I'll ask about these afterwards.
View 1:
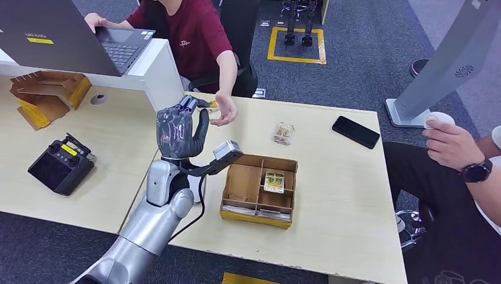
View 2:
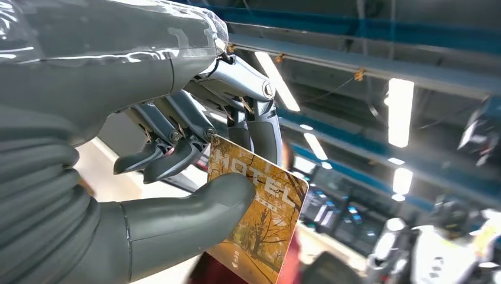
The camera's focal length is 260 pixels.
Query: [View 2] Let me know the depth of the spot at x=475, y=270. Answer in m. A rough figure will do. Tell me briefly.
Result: The spot at x=475, y=270 has a depth from the camera of 1.14 m.
